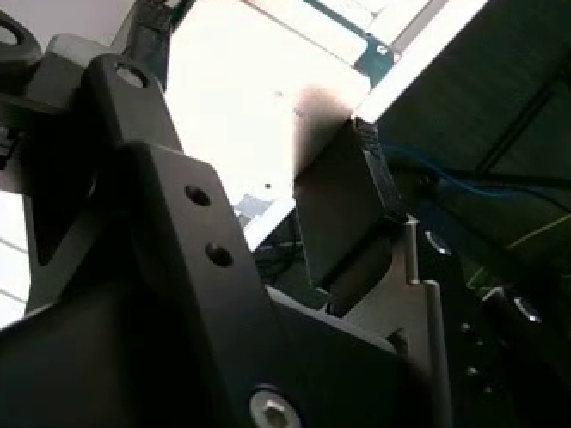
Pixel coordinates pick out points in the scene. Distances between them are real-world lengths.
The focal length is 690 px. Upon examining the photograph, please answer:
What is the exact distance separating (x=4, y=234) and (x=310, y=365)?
0.33 metres

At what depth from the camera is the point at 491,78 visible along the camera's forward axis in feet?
4.23

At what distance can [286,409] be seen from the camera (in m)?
0.07

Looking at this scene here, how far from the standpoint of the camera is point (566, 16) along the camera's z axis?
1225mm

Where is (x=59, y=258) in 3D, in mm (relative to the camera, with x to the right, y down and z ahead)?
(-34, 7, 100)

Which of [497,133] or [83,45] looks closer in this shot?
[83,45]

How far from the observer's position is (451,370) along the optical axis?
0.307 ft

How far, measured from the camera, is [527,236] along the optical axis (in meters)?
1.50

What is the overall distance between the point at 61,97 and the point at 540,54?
1.28m

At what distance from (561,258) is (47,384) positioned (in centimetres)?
161.9

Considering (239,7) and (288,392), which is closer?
(288,392)

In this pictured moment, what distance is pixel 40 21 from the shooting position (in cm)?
29.4

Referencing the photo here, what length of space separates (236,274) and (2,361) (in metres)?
0.03

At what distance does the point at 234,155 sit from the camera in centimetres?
15.7

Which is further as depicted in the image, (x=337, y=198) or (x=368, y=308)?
(x=337, y=198)

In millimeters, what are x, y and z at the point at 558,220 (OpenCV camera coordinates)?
(557, 15, 1486)

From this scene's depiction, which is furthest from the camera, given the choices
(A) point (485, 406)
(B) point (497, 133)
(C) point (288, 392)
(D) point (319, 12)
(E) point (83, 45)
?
(B) point (497, 133)

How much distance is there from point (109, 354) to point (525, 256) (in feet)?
5.15

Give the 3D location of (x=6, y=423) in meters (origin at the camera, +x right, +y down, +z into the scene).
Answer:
(-0.026, 0.019, 0.060)

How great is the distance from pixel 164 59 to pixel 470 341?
0.07 meters

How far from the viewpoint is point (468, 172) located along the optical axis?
54.40 inches

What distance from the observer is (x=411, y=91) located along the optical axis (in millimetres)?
1298

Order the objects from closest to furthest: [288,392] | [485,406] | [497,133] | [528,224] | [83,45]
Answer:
[288,392], [485,406], [83,45], [497,133], [528,224]
